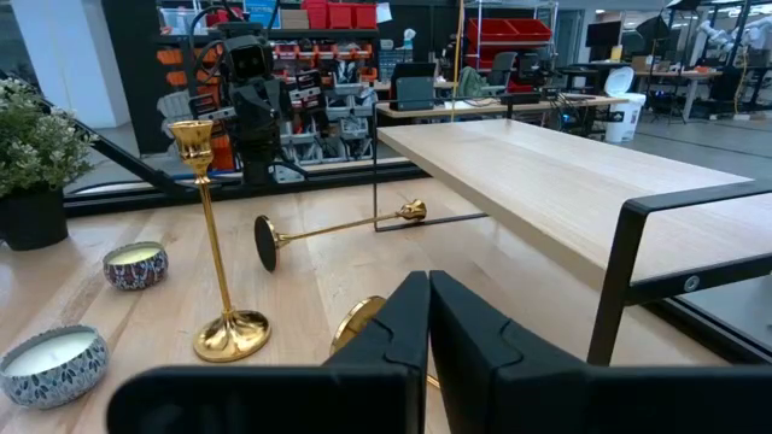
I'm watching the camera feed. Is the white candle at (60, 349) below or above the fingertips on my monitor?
below
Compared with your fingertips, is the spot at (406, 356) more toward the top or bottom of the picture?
bottom
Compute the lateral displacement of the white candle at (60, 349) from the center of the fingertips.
left: 0.267 m
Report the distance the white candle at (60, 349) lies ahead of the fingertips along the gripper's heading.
0.151 m
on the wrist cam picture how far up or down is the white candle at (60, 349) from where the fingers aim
down: 0.145 m
